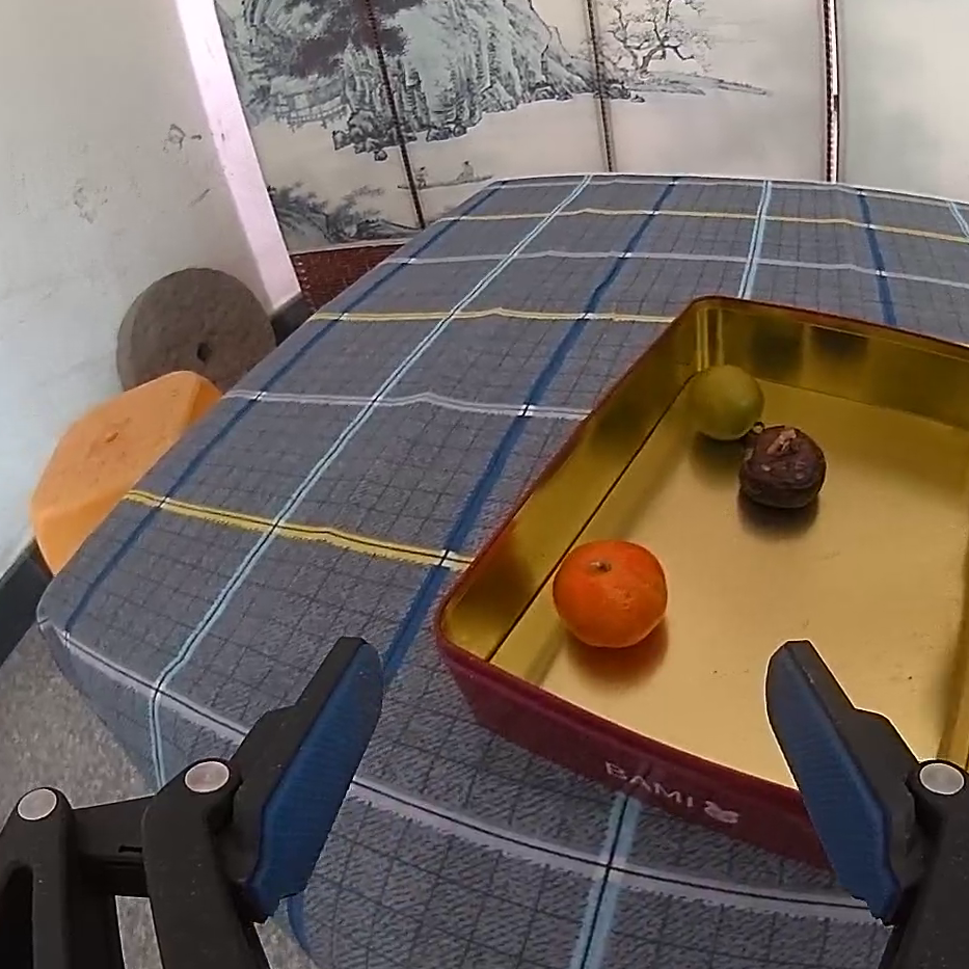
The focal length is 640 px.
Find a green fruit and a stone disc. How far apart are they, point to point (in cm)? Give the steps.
Green fruit: at (727, 400), depth ≈ 29.1 cm
Stone disc: at (195, 330), depth ≈ 141.5 cm
Offset in the image plane ≈ 109.7 cm
Depth offset = 141.5 − 29.1 = 112.4 cm
Distance = √(offset in the image plane² + depth offset²) = √(109.7² + 112.4²) = 157.1 cm
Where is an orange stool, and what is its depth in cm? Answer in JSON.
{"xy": [107, 465], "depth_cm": 69.0}
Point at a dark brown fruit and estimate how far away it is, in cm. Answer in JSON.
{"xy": [782, 467], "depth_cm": 26.1}
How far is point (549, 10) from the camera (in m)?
1.010
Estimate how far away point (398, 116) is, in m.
1.266
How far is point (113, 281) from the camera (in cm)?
123.2
